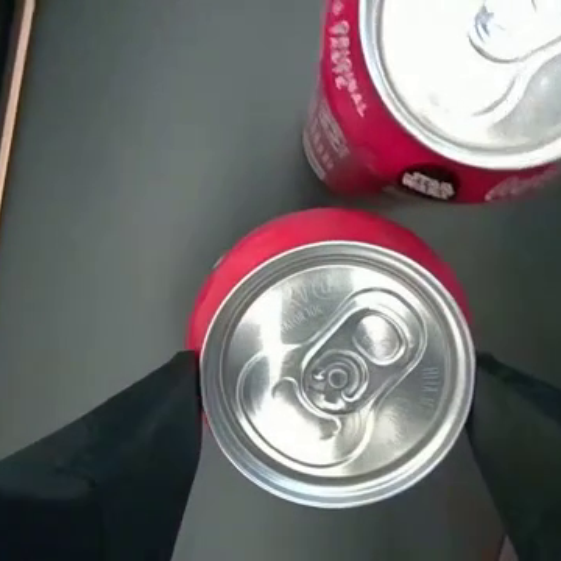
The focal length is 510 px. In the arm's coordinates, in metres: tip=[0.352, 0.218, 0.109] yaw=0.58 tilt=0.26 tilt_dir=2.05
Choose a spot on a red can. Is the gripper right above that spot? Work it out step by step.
Red can: at (332, 374)
Spot straight below the gripper: (345, 373)
Gap right in the picture ≈ -0.004 m
Gap up in the picture ≈ 0.005 m
Picture right, in the arm's axes = (cos(yaw), sin(yaw)) = (cos(0.58), sin(0.58)) = (0.836, 0.548)
Picture up, in the arm's axes = (-sin(yaw), cos(yaw)) = (-0.548, 0.836)
Move = gap right × picture right + gap up × picture up = -0.004 × (0.836, 0.548) + 0.005 × (-0.548, 0.836) = (-0.006, 0.002) m
Target = tip + move = (0.352, 0.218) + (-0.006, 0.002) = (0.346, 0.220) m
Length of the move = √((-0.006)² + 0.002²) = 0.006 m
Lined up (within 0.02 m)? 0.006 < 0.02, so yes
